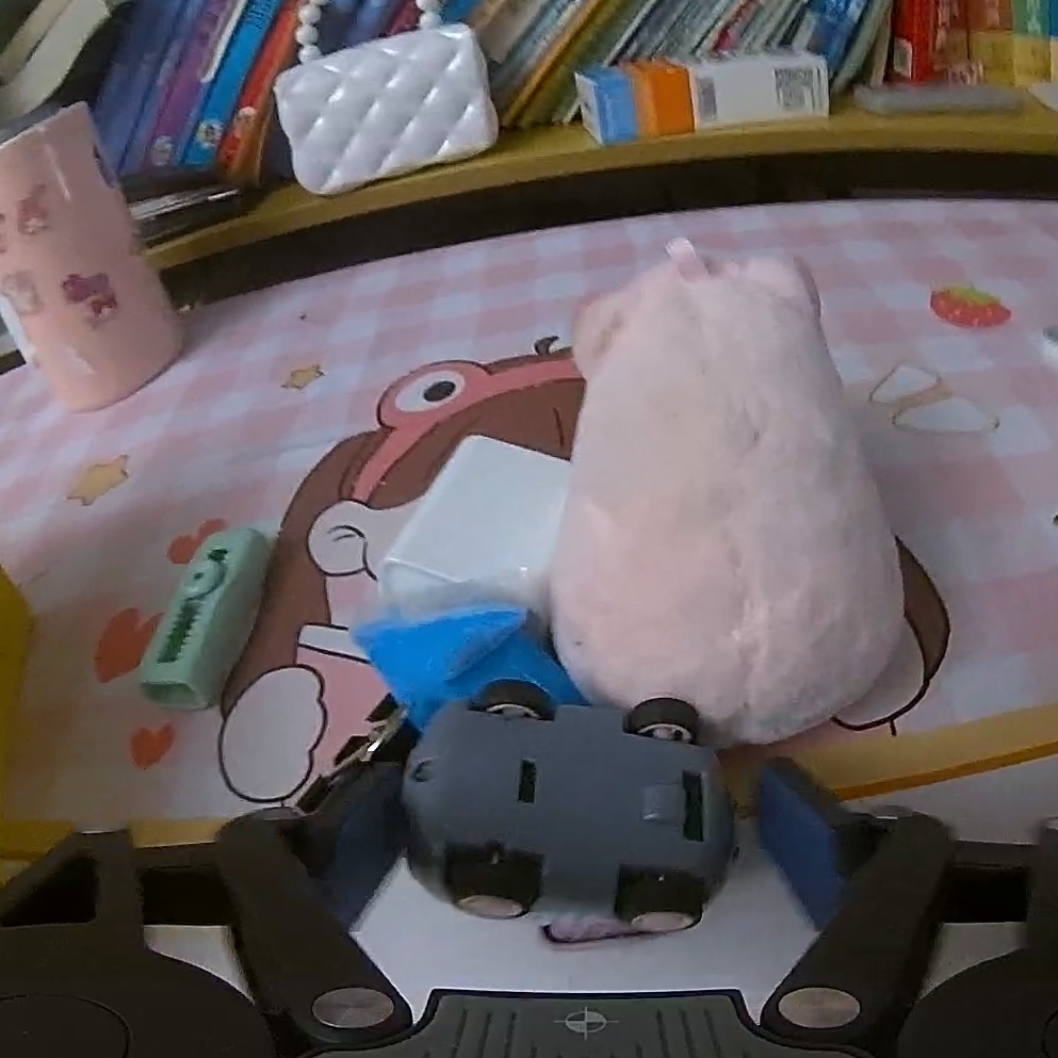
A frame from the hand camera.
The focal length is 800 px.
Operator: With a horizontal ruler's zero at the left edge of the photo, which has the larger reading, the pink plush pig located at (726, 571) or the grey toy car?
Robot: the pink plush pig
Operator: If a robot asked for the item further right, in the camera's view, chose wrongly, which did it take, the pink plush pig or the grey toy car?
Robot: the grey toy car
Operator: Suppose the white quilted purse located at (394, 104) exactly fills one box and the grey toy car exactly fills another. Which box holds the grey toy car, the smaller box or the bigger box?
Robot: the smaller box
